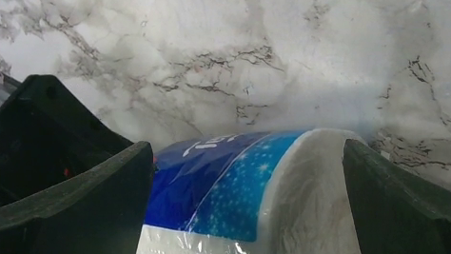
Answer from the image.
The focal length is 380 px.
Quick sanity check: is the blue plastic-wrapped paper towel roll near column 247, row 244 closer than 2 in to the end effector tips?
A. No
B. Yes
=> B
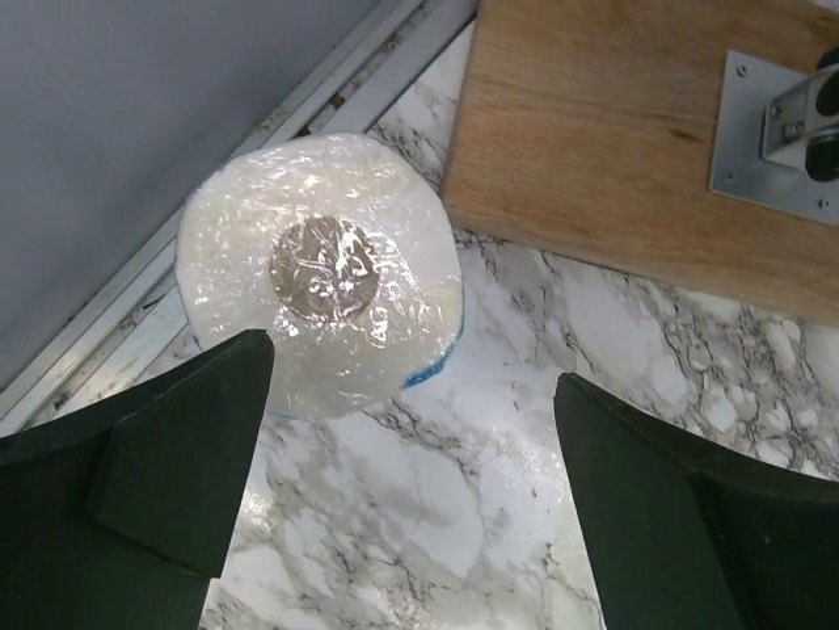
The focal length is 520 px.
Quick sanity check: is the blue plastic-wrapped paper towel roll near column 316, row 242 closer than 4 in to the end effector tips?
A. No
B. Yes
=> B
